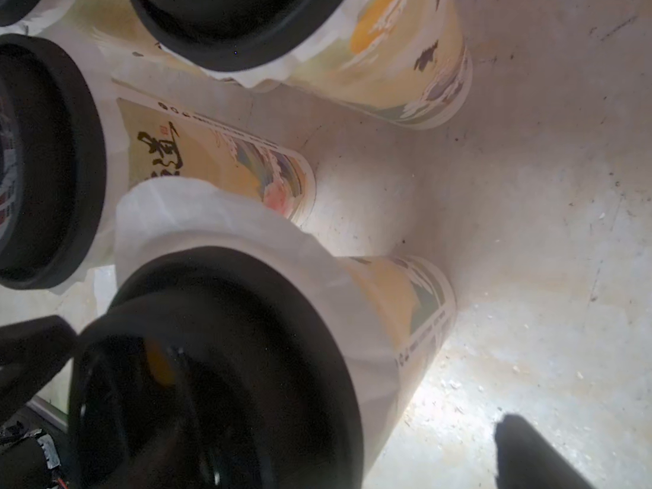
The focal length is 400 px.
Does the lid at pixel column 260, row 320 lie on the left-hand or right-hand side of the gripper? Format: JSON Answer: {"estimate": "left"}
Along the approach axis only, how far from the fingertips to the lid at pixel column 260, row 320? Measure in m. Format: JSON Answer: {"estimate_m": 0.010}
